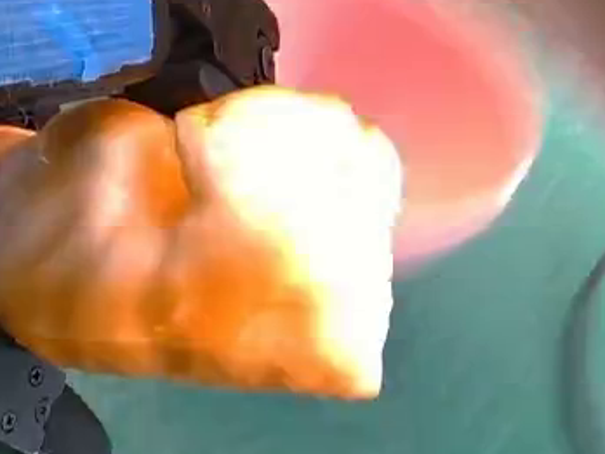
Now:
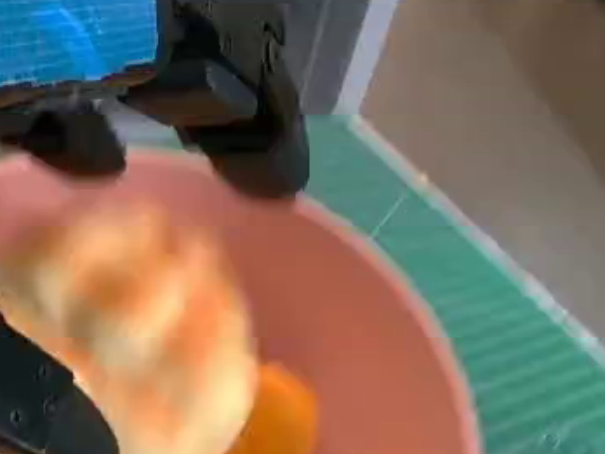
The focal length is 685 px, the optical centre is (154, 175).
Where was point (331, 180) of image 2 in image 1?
hidden
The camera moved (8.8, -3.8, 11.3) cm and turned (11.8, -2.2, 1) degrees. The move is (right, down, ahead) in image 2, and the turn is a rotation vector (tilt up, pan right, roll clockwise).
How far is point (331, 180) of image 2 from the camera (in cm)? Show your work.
Match in image 1: hidden, so can't triangulate
Depth by eye ≈ 42.5 cm
